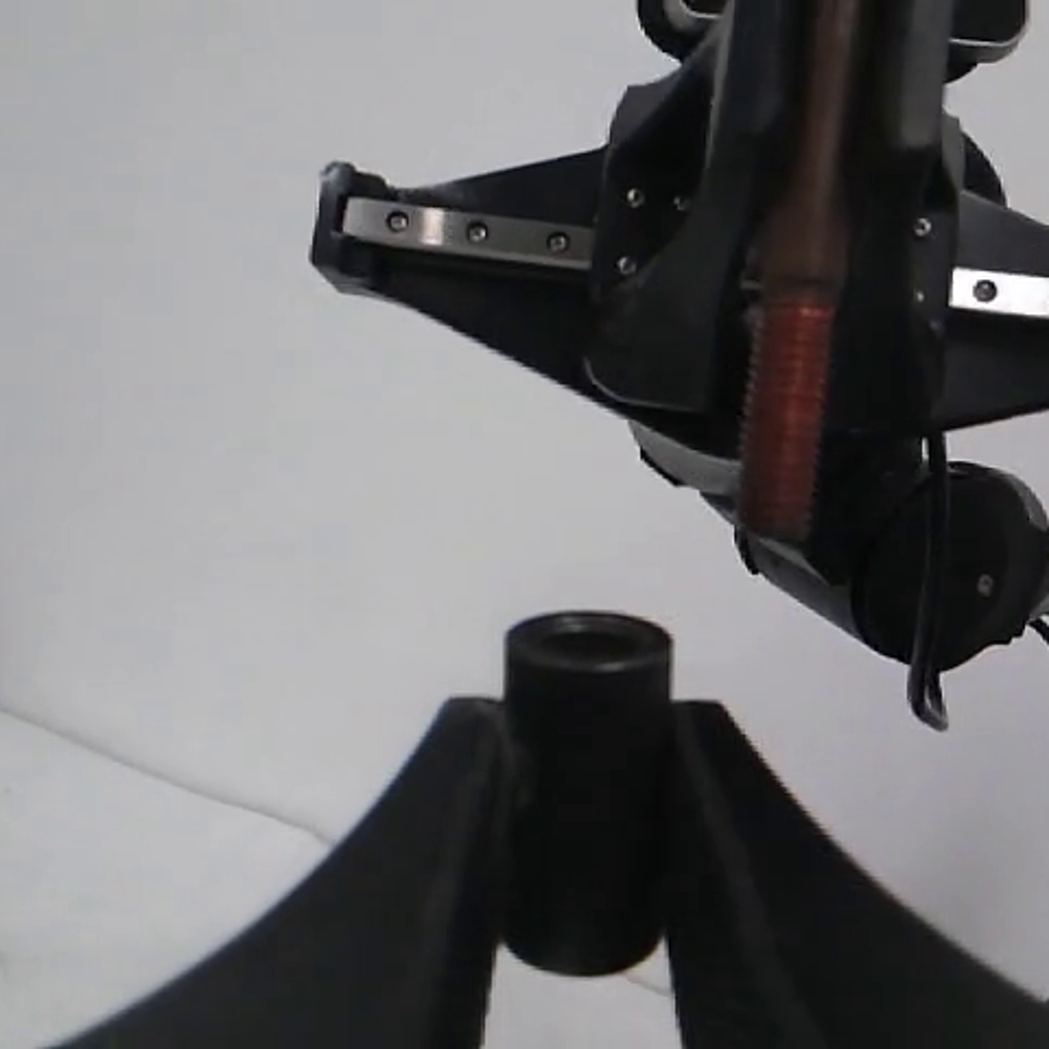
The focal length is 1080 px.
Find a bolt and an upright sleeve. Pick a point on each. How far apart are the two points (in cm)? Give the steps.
Bolt: at (787, 392), depth ≈ 12.5 cm
Upright sleeve: at (588, 809), depth ≈ 10.4 cm
Gap in the image plane ≈ 4.8 cm
Depth gap = 12.5 − 10.4 = 2.1 cm
Distance = √(gap in the image plane² + depth gap²) = √(4.8² + 2.1²) = 5.2 cm
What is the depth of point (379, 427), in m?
0.71
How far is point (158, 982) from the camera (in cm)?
59.9
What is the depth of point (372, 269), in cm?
19.8
